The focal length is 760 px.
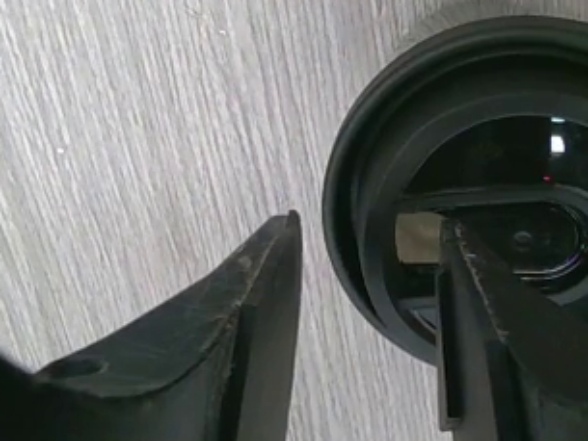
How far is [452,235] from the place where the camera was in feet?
0.451

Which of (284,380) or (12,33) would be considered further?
(12,33)

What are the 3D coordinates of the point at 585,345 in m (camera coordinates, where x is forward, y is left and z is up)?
(0.081, -0.032, -0.014)

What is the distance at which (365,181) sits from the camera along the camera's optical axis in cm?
15.5

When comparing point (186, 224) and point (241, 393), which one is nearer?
point (241, 393)

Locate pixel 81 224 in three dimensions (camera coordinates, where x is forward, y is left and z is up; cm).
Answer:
(29.6, 7.9, -0.1)

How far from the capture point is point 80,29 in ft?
0.855

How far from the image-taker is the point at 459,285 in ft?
0.395

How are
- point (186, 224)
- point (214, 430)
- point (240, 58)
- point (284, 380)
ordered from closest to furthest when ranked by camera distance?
point (214, 430) → point (284, 380) → point (240, 58) → point (186, 224)

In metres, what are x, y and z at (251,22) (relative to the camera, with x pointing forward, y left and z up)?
(0.252, 0.014, 0.067)

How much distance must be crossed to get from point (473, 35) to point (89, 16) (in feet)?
0.511

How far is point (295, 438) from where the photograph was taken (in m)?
0.333

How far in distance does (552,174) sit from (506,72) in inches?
0.88

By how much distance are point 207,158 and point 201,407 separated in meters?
0.206

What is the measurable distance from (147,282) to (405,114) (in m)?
0.180

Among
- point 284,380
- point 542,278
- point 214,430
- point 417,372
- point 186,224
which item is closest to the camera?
point 214,430

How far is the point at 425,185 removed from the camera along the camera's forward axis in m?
0.151

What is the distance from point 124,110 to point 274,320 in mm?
171

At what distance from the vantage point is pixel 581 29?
143mm

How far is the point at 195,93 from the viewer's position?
0.266 m

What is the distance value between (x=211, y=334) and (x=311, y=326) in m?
0.220

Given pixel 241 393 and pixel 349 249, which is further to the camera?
pixel 349 249

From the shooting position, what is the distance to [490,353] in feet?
0.283
